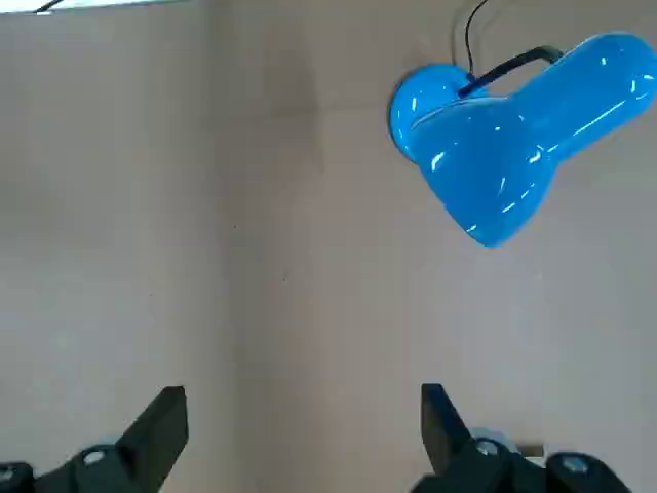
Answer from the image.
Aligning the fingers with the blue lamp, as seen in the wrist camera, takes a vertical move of 102 millimetres up.
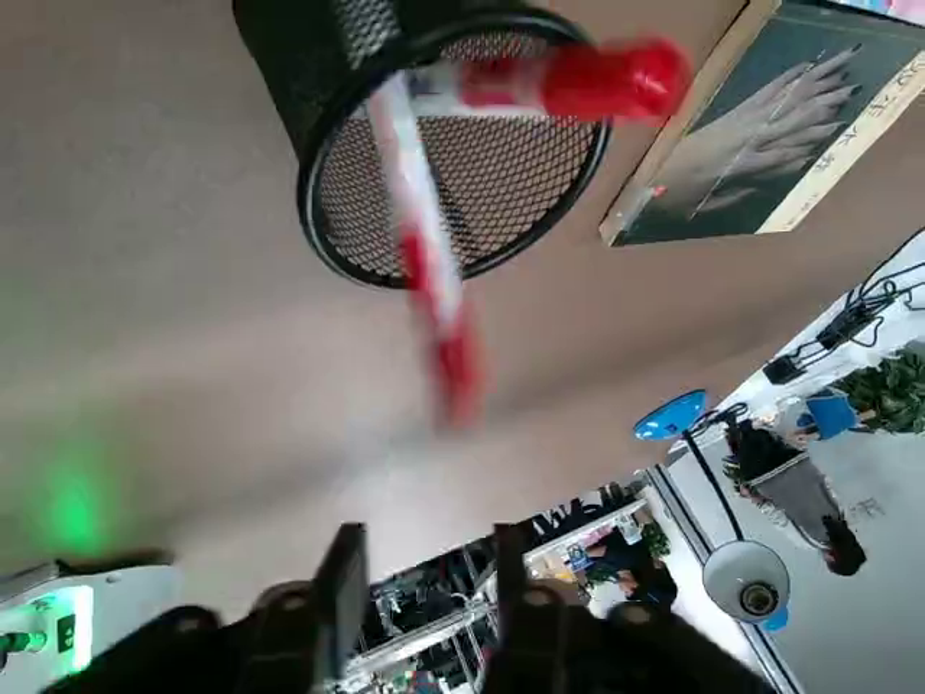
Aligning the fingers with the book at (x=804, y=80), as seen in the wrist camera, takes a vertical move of 191 millimetres up.
